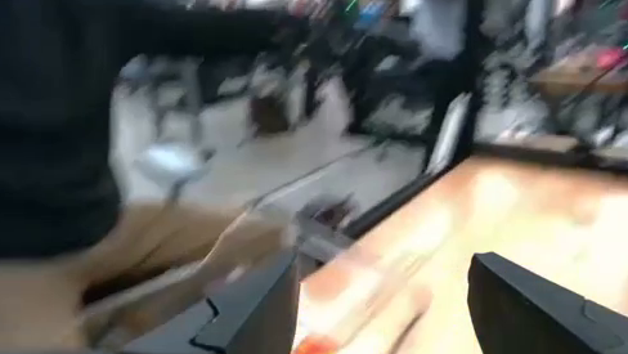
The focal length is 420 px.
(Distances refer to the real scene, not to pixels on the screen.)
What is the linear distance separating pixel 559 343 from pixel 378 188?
2.84 metres

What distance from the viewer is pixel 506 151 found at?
0.74m

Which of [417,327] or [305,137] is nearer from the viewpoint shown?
[417,327]

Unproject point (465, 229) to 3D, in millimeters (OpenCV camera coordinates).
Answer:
(188, 65, 501)

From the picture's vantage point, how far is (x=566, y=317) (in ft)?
0.21

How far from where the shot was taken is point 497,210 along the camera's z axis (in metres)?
0.54

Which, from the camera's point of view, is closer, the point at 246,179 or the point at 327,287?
the point at 327,287

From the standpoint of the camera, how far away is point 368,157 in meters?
3.56

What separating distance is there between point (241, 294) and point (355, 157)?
3539mm

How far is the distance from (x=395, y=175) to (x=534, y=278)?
9.990 ft

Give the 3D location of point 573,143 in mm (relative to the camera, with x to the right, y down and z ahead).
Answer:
(459, -60, 703)

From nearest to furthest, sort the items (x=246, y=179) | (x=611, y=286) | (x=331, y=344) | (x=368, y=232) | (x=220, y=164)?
(x=331, y=344) → (x=611, y=286) → (x=368, y=232) → (x=246, y=179) → (x=220, y=164)

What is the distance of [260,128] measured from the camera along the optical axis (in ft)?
14.79

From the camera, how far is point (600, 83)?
1623 mm

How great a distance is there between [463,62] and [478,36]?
4.8cm

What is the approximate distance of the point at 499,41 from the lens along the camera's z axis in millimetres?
697

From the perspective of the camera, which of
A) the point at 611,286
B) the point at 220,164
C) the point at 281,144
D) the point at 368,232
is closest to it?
the point at 611,286

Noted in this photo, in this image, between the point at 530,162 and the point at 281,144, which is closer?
the point at 530,162

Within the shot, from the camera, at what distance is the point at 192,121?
13.078 feet

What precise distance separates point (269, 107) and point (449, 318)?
14.053ft

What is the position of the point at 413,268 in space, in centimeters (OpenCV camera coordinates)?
(10.6, 9.6, 43.0)

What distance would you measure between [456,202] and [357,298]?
10.18 inches

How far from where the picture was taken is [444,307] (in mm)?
366
